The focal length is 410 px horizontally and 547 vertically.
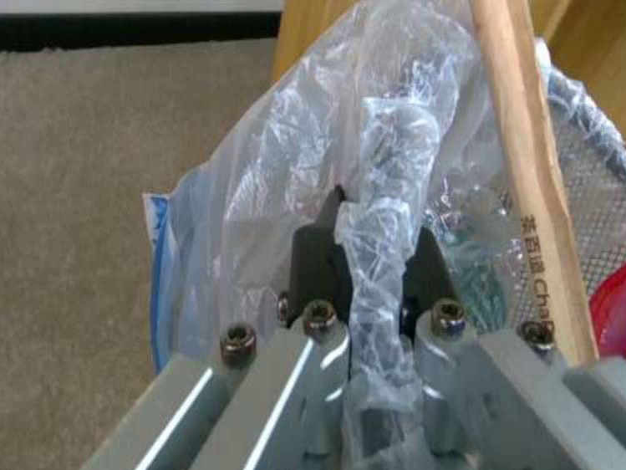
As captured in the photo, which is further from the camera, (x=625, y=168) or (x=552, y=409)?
(x=625, y=168)

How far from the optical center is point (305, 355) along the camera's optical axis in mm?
85

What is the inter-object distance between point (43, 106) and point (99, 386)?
1.271 feet

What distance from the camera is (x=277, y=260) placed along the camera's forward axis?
15.3 centimetres

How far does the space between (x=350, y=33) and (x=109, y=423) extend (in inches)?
15.46

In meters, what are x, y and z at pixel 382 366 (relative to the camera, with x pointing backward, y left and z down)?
(-0.103, -0.017, 0.025)

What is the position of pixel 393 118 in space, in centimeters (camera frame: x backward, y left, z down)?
(-12.8, -2.5, -2.8)

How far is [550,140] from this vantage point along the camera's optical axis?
11.9 centimetres

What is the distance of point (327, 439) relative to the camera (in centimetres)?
9.9

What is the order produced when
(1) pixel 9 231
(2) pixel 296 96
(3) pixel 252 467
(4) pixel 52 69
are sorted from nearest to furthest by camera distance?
(3) pixel 252 467, (2) pixel 296 96, (1) pixel 9 231, (4) pixel 52 69

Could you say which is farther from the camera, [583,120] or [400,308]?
[583,120]

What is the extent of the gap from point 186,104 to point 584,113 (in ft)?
2.203

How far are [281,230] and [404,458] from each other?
0.256 ft

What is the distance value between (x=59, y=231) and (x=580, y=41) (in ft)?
3.106

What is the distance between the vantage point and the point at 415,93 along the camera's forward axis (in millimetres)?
134

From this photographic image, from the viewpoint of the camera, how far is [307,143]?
15.5 centimetres

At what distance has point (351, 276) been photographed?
0.111m

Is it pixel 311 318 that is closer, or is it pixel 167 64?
pixel 311 318

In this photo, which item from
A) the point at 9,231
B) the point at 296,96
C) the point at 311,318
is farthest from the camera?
the point at 9,231

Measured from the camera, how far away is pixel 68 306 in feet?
1.533

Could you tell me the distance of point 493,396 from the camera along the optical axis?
82mm

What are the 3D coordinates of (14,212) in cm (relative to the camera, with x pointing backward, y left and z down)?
(-51.4, 37.7, -2.1)

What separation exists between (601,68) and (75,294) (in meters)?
0.941
